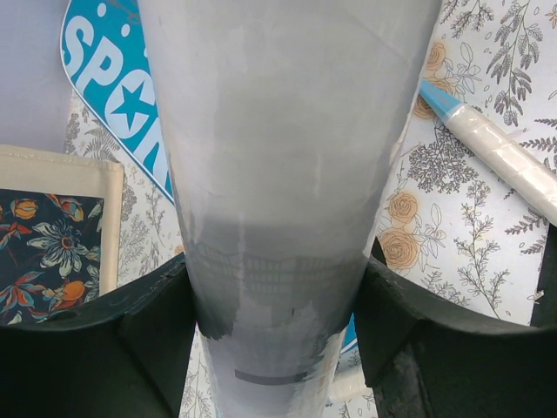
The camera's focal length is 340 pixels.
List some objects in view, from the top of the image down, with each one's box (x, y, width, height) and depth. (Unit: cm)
1. white plastic container: [138, 0, 302, 418], 6.3 cm
2. white tube with blue cap: [419, 80, 138, 145], 26.0 cm
3. floral fabric pouch: [0, 145, 124, 180], 43.7 cm

